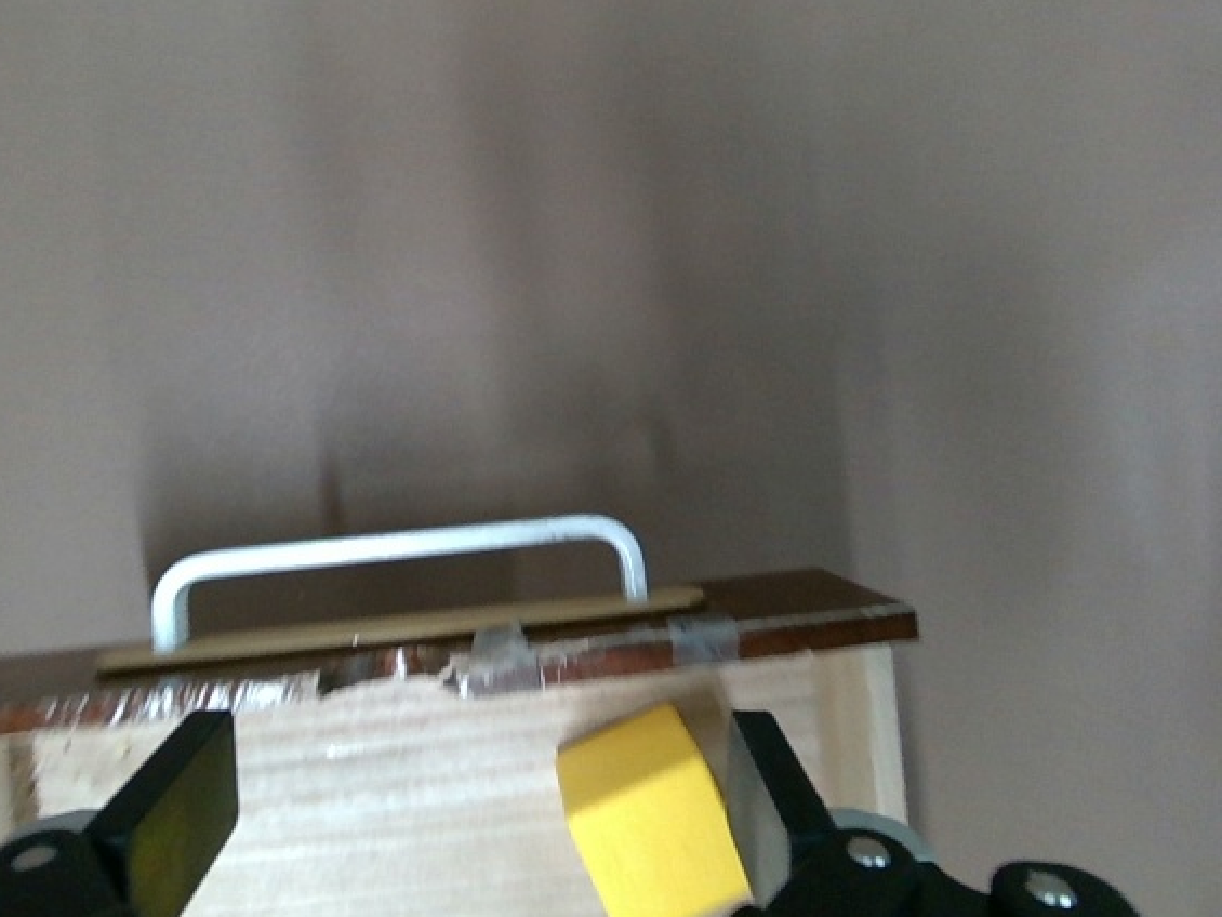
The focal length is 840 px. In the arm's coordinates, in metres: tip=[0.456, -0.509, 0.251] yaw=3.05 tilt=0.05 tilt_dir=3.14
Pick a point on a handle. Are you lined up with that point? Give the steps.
Handle: at (474, 537)
Spot straight below the gripper: (490, 537)
Offset right in the picture ≈ -0.007 m
Offset up in the picture ≈ -0.001 m
Picture right, in the arm's axes = (cos(yaw), sin(yaw)) = (cos(3.05), sin(3.05)) = (-0.996, 0.091)
Picture up, in the arm's axes = (-sin(yaw), cos(yaw)) = (-0.091, -0.996)
Move = offset right × picture right + offset up × picture up = -0.007 × (-0.996, 0.091) + (-0.001) × (-0.091, -0.996) = (0.007, 0.000) m
Target = tip + move = (0.456, -0.509) + (0.007, 0.000) = (0.463, -0.509) m
Length of the move = √(0.007² + 0.000²) = 0.007 m
Lined up (within 0.02 m)? 0.007 < 0.02, so yes
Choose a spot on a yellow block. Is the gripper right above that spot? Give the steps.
Yellow block: at (643, 805)
Spot straight below the gripper: (490, 537)
Offset right in the picture ≈ 0.049 m
Offset up in the picture ≈ -0.076 m
Picture right, in the arm's axes = (cos(yaw), sin(yaw)) = (cos(3.05), sin(3.05)) = (-0.996, 0.091)
Picture up, in the arm's axes = (-sin(yaw), cos(yaw)) = (-0.091, -0.996)
Move = offset right × picture right + offset up × picture up = 0.049 × (-0.996, 0.091) + (-0.076) × (-0.091, -0.996) = (-0.042, 0.080) m
Target = tip + move = (0.456, -0.509) + (-0.042, 0.080) = (0.414, -0.429) m
Length of the move = √((-0.042)² + 0.080²) = 0.090 m
Lined up (within 0.02 m)? 0.090 ≥ 0.02, so no
